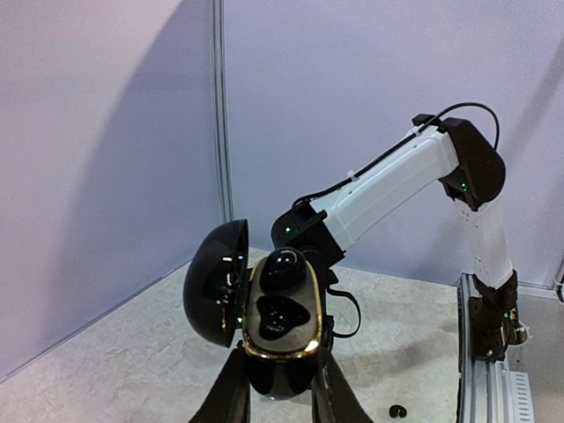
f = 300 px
Which of the point at (x=301, y=315) and the point at (x=90, y=259) is the camera farther from? point at (x=90, y=259)
Which is farther from the spot the photo was taken from, the point at (x=323, y=370) or the point at (x=374, y=64)? point at (x=374, y=64)
Tell me how far it is between the point at (x=374, y=64) and the point at (x=301, y=315). (Unit: cm) Just the number. 70.9
What's the depth to the point at (x=189, y=33)? (Unit: cm) Just the number. 71.1
What's the z-distance of the point at (x=494, y=325) from the camera? (Unit: cm) Just the number. 44.8
Depth reading at the point at (x=455, y=209)? (Unit: cm) Just the number. 65.1
Based on this photo, what's the distance between the point at (x=90, y=259) and the point at (x=189, y=33)? (Unit: cm) Just the number. 63.5
